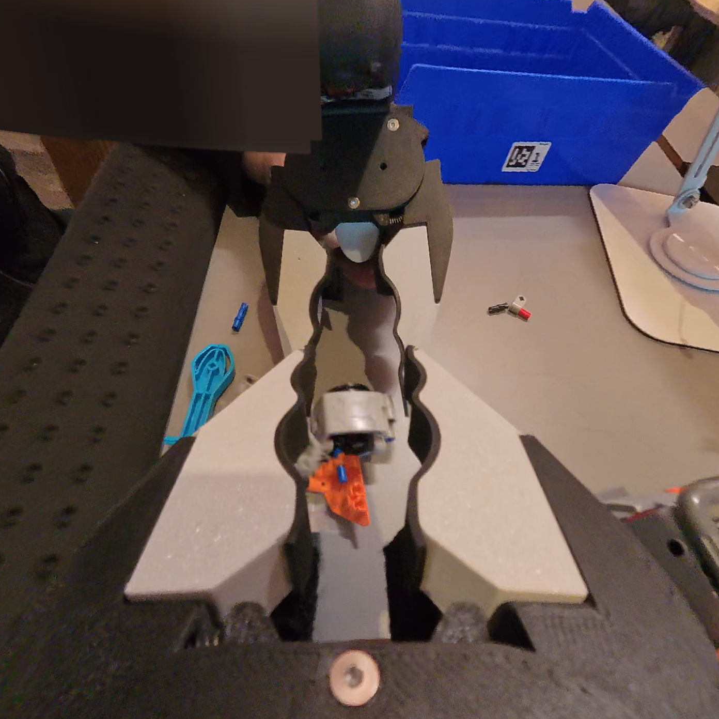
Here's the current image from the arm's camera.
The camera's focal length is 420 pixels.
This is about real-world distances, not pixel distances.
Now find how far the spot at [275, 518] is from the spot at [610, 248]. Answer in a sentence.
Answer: Measured point to point, the spot at [610, 248] and the spot at [275, 518] are 43.6 centimeters apart.
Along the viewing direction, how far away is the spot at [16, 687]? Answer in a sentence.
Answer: From where the picture was taken, the spot at [16, 687] is about 4.9 centimeters away.
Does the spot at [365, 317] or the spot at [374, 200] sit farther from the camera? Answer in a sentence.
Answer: Comparing the spot at [374, 200] and the spot at [365, 317], the more distant object is the spot at [365, 317].
